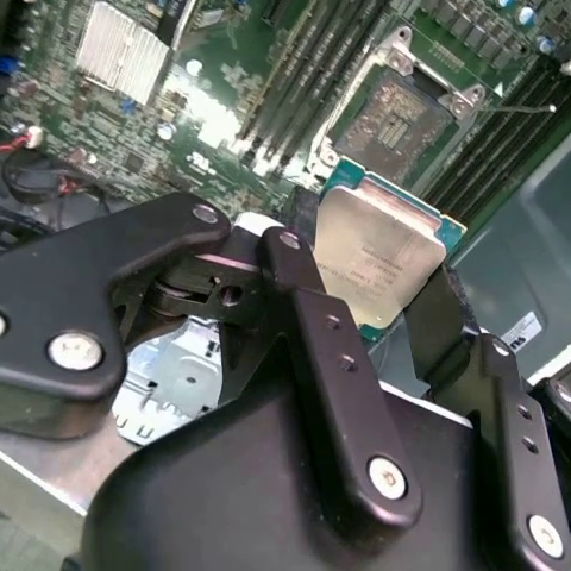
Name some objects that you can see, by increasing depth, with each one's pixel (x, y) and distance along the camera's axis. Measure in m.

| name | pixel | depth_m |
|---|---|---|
| silver heatsink | [115, 52] | 0.271 |
| black cable | [73, 174] | 0.316 |
| black cable | [23, 194] | 0.317 |

